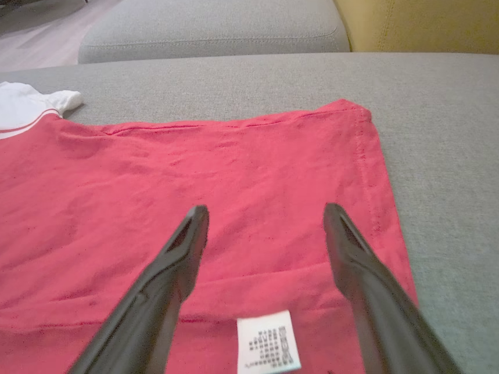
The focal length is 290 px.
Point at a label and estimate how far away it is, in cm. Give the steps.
Position in the image: (268, 342)
Edge pixels: (238, 349), (295, 340)
Size in pixels = √((295 − 238)² + (349 − 340)²) = 58 px
True size ≈ 2.6 cm
Depth = focal length × true size / size in pixels = 290 × 2.6 / 58 = 13.0 cm
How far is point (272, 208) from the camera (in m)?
0.18
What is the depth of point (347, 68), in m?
0.33
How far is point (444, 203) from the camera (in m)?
0.19
